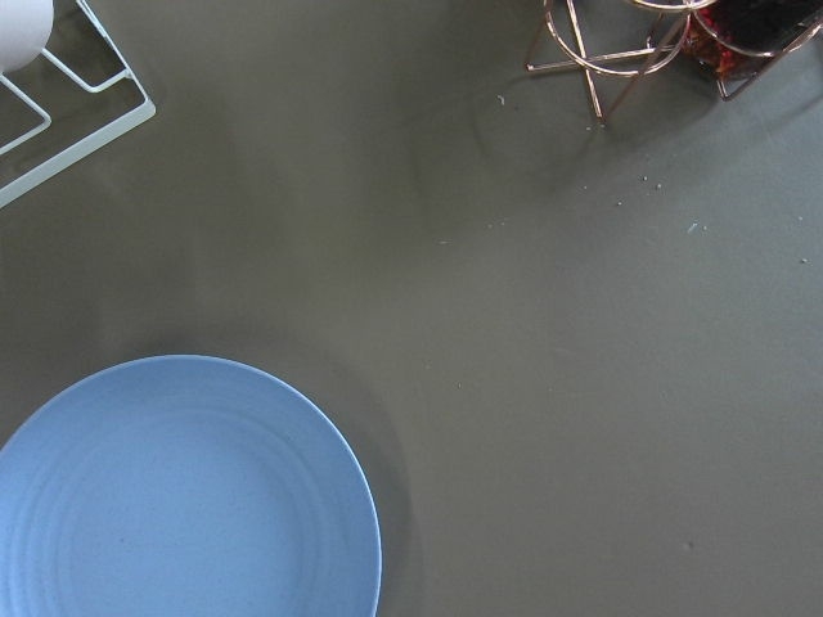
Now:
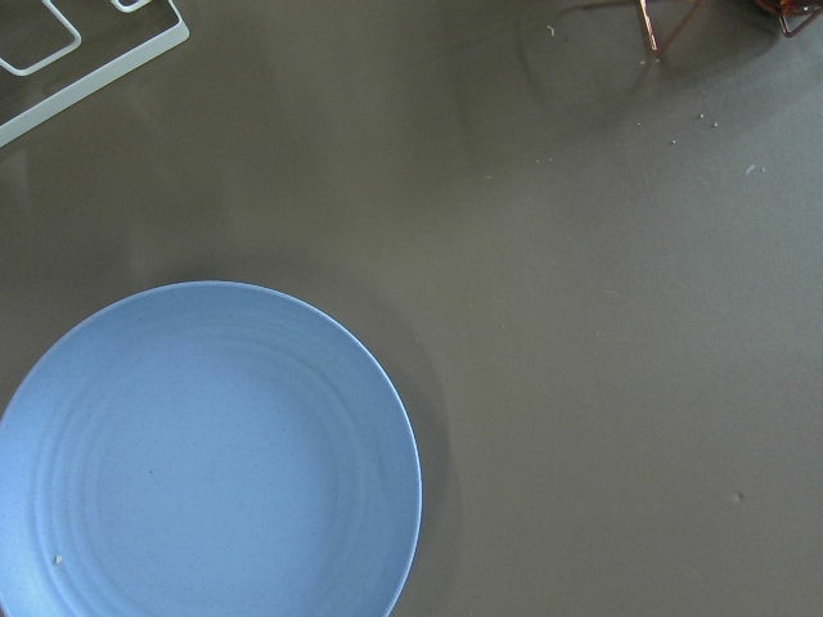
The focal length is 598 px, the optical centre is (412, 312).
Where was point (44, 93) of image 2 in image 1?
[16, 172]
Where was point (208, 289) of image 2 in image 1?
[174, 362]
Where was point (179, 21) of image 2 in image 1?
[145, 99]
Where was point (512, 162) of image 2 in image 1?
[466, 228]
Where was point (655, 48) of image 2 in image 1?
[599, 114]
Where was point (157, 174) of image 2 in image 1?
[125, 247]
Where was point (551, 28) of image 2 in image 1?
[501, 98]
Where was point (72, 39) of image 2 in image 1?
[41, 120]
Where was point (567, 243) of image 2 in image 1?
[520, 304]
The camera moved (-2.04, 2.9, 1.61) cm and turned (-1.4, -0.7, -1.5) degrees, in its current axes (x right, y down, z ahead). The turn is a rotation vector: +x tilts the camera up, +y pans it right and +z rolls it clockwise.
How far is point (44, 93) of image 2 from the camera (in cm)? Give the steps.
Match in image 1: (16, 172)
Lens distortion: small
Without the rotation = (16, 172) rotated by (1.4, 0.7, 1.5) degrees = (28, 147)
Shift in y = 147 − 93 = 54 px
Pixels from centre = 147 − 312 = -165 px
Depth = (focal length × move down − pixels from centre × move ahead) / shift = (598 × 2.9 − (-165) × 1.61) / 54 = (1734.2 − (-265.65)) / 54 = 1999.85 / 54 = 37.0 cm
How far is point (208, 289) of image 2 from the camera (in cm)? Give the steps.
Match in image 1: (174, 362)
Lens distortion: small
Without the rotation = (174, 362) rotated by (1.4, 0.7, 1.5) degrees = (182, 341)
Shift in y = 341 − 289 = 52 px
Pixels from centre = 341 − 312 = 29 px
Depth = (focal length × move down − pixels from centre × move ahead) / shift = (598 × 2.9 − 29 × 1.61) / 52 = (1734.2 − 46.69) / 52 = 1687.51 / 52 = 32.5 cm
